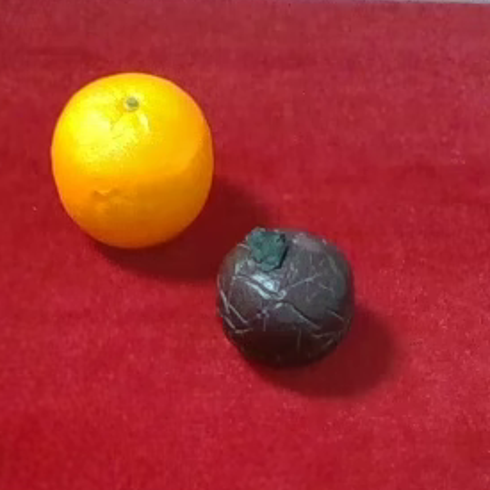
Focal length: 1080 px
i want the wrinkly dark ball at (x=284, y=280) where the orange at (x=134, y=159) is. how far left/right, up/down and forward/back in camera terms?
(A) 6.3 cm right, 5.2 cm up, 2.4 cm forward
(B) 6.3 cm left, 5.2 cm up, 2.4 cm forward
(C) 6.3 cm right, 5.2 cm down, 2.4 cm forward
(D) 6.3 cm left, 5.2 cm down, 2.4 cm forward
B
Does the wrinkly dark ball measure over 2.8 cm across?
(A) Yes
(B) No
A
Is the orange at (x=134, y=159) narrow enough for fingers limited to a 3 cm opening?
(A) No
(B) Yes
A
